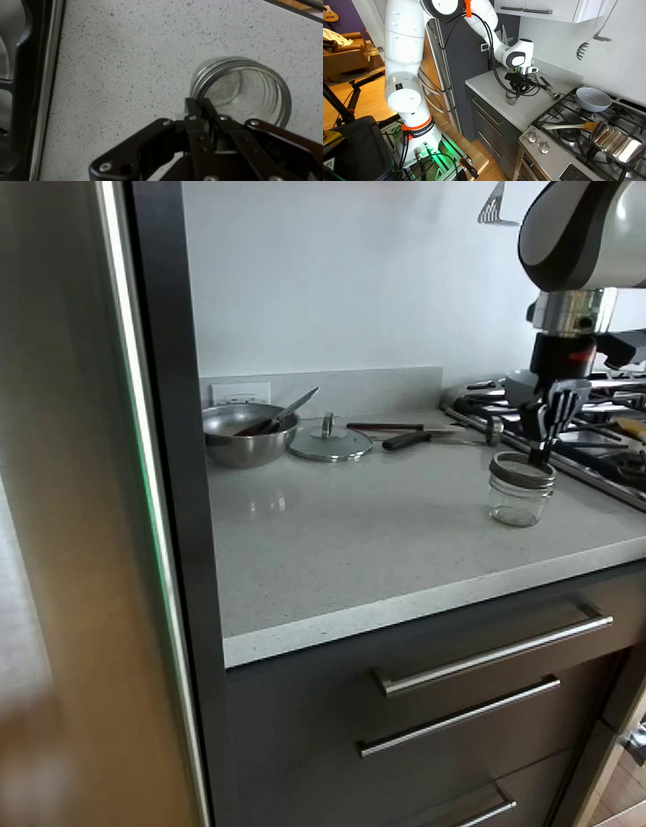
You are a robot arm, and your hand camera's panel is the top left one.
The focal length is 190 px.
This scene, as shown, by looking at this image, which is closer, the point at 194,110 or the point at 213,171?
the point at 213,171

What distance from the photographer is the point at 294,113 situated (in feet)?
0.84

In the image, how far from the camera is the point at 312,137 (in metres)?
0.27

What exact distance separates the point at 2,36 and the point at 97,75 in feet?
0.47

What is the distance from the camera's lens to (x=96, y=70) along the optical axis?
0.23m

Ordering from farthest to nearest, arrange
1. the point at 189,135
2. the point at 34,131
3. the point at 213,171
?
the point at 34,131
the point at 189,135
the point at 213,171

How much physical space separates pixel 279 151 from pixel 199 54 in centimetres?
14.8

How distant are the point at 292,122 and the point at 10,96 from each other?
40.4cm

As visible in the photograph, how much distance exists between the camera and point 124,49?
0.23 metres

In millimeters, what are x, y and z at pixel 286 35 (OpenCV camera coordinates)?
(147, -66, 221)

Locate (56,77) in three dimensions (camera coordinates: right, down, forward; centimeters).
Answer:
(-13.6, -1.7, 23.7)

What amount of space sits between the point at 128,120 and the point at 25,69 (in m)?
0.13

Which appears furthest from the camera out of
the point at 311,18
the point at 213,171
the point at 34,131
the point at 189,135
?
the point at 34,131

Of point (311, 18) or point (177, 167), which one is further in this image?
point (311, 18)

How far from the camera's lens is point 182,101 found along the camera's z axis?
0.814 feet

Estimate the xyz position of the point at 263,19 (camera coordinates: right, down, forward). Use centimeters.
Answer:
(11.7, -8.4, 21.5)

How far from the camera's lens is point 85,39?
0.22 meters

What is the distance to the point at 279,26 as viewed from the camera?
0.22 metres

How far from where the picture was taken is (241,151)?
0.287 ft

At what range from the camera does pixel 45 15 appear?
19.5cm

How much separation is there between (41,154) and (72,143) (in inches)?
2.11

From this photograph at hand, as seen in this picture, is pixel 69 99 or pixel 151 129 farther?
pixel 69 99

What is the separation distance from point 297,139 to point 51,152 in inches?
11.84
